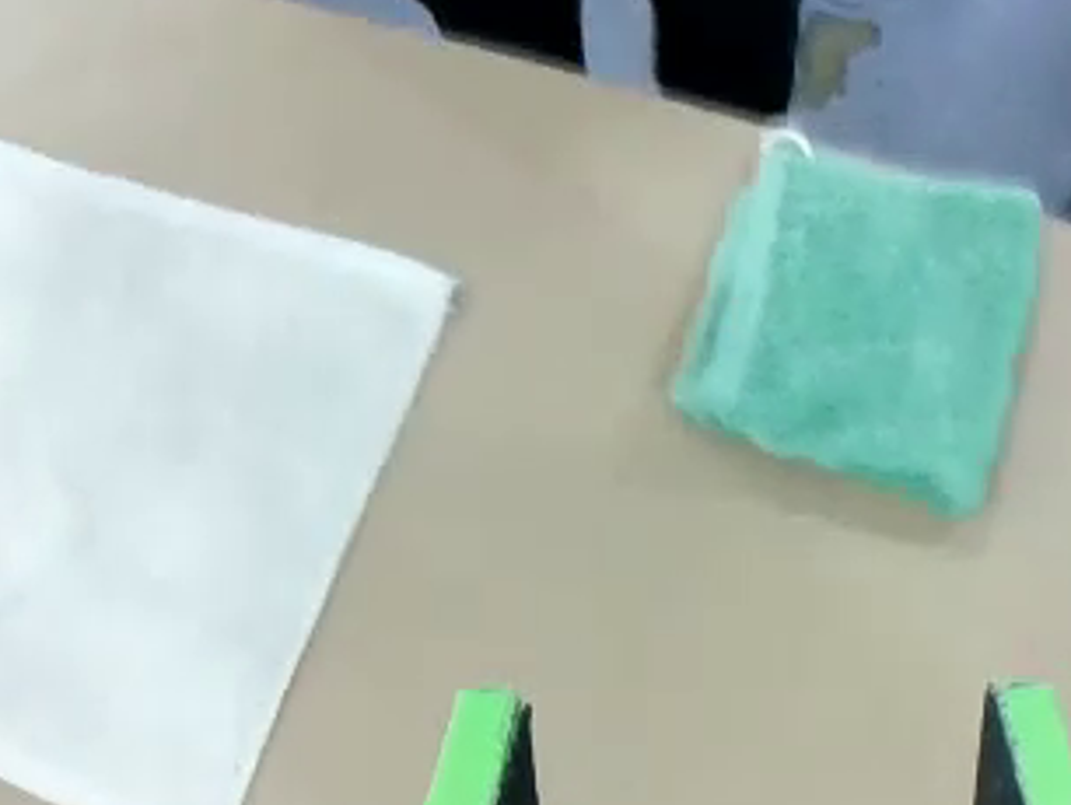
Operator: The green towel near <862, 320> — how wide is it in reality?
Robot: Close to 17.1 cm.
Operator: What is the distance between the green towel near <862, 320> and the white towel near <92, 481>, measured point to point?
Robot: Best guess: 42.0 cm.
Operator: depth from camera for the white towel near <92, 481>
Robot: Close to 62.2 cm.
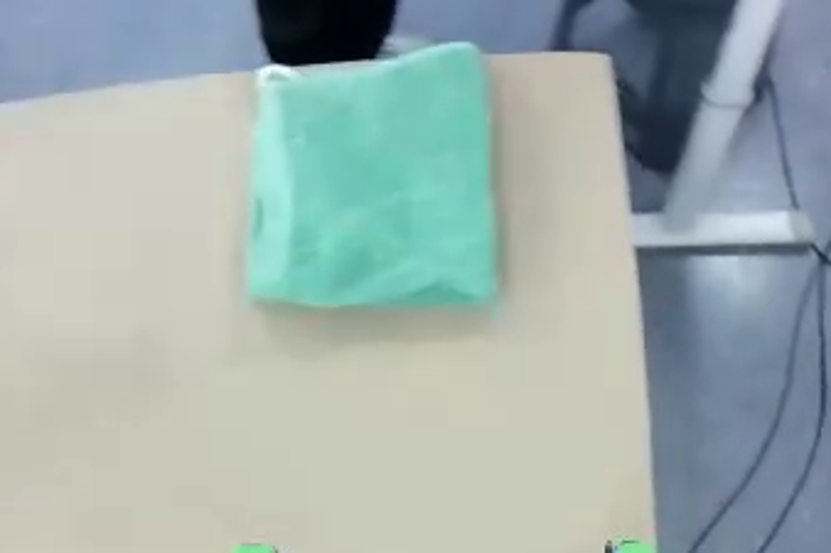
Operator: The folded mint-green terry towel — how wide is it in reality?
Robot: Close to 16.7 cm.
Operator: depth from camera for the folded mint-green terry towel
Robot: Close to 59.3 cm.
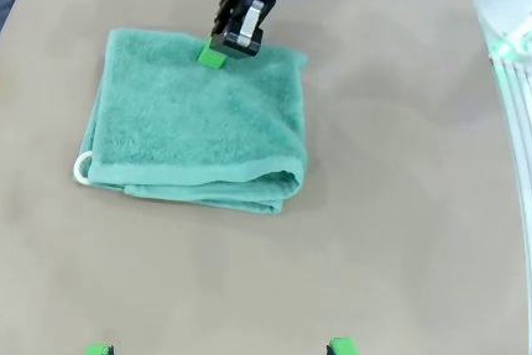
Operator: The folded mint green towel — how wide is it in reality?
Robot: Close to 19.7 cm.
Operator: depth from camera for the folded mint green towel
Robot: Close to 39.3 cm.
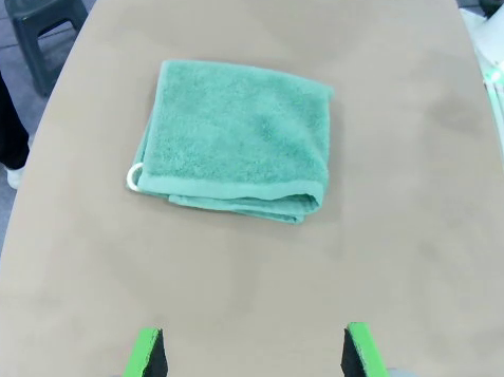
Operator: The towel — how wide is it in reality?
Robot: Close to 19.7 cm.
Operator: depth from camera for the towel
Robot: Close to 39.7 cm.
